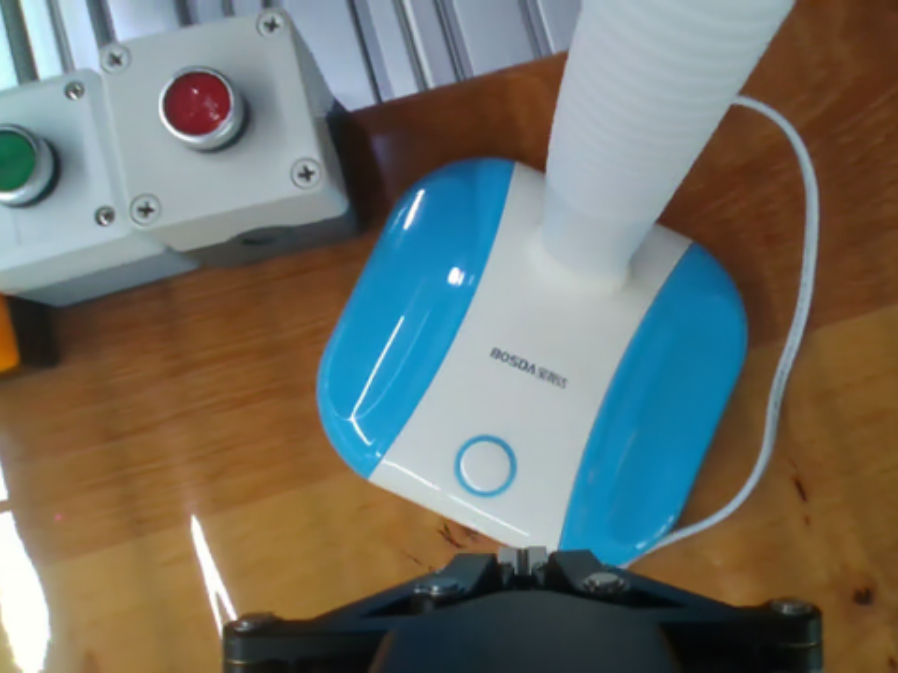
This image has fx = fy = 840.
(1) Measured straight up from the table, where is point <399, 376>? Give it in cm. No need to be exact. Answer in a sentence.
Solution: Measured up from the table, point <399, 376> is at 3 cm.
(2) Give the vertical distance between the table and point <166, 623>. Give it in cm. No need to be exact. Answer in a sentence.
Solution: Point <166, 623> is 0 cm above the table.
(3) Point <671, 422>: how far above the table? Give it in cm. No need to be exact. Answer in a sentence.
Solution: Measured up from the table, point <671, 422> is at 3 cm.
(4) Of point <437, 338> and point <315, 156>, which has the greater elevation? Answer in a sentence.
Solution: Of point <437, 338> and point <315, 156>, point <315, 156> is higher.
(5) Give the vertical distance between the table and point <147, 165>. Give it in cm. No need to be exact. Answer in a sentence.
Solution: Point <147, 165> is 8 cm above the table.
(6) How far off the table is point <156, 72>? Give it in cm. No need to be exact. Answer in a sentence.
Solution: Measured up from the table, point <156, 72> is at 8 cm.
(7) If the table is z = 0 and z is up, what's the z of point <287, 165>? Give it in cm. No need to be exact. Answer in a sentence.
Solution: Relative to the table, the height of point <287, 165> is 8 cm.
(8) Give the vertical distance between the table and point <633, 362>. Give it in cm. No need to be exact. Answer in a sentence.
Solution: Point <633, 362> is 3 cm above the table.
